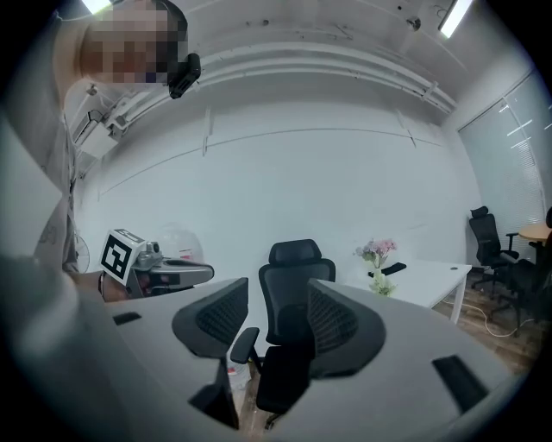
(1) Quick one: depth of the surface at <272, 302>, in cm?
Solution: Roughly 77.3 cm from the viewpoint.
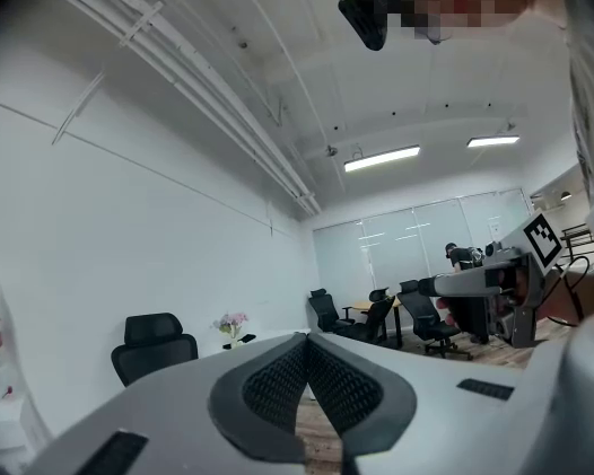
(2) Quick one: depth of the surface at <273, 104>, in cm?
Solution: Roughly 211.3 cm from the viewpoint.
